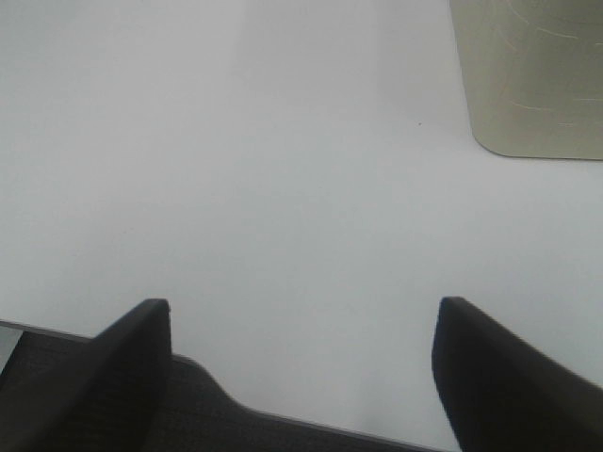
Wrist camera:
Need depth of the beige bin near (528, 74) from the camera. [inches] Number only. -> 13.5
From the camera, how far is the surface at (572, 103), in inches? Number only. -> 14.1
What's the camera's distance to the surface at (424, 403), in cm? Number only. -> 31.2
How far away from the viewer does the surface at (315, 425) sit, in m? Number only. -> 0.307
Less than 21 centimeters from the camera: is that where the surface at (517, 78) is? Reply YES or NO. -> NO
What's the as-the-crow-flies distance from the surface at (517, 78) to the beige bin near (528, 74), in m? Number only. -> 0.008
